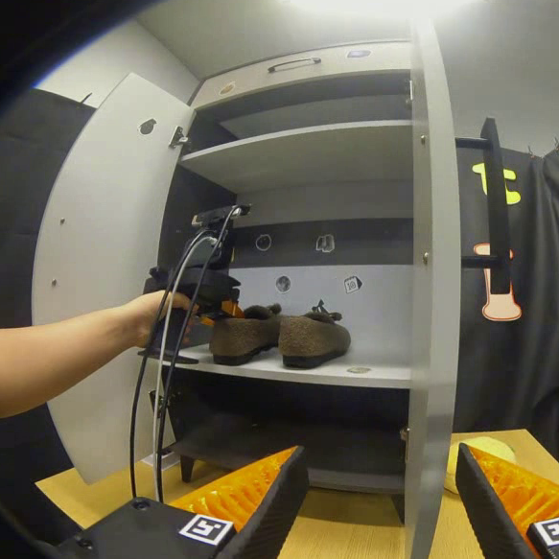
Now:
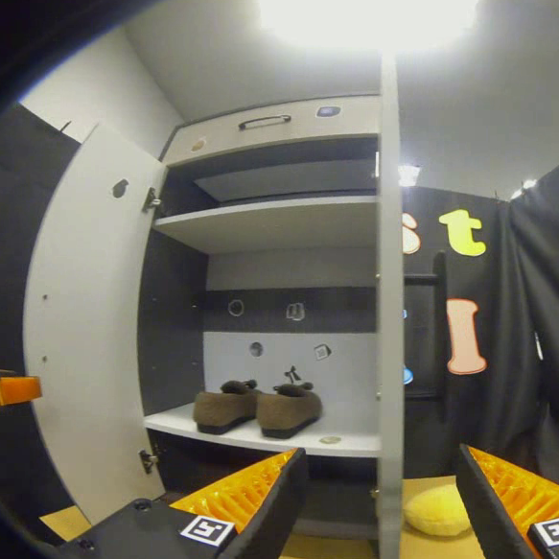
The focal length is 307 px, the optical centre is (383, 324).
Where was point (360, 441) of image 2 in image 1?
[390, 372]
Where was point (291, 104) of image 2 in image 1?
[319, 51]
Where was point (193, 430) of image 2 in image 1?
[209, 363]
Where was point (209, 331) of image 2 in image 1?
[234, 267]
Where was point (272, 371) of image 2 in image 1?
[299, 305]
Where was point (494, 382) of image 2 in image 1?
[528, 331]
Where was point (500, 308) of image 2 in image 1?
[536, 256]
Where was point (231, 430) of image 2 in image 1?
[250, 359]
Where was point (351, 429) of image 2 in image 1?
[381, 360]
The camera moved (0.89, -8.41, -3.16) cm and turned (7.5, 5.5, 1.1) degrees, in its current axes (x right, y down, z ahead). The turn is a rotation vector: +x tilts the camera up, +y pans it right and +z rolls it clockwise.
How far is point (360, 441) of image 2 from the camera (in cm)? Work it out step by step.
In image 1: (390, 372)
Lens distortion: too large to triangulate
Depth by eye ≈ 49.5 cm
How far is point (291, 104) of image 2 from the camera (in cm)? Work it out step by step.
In image 1: (319, 51)
Lens distortion: too large to triangulate
Depth by eye ≈ 48.2 cm
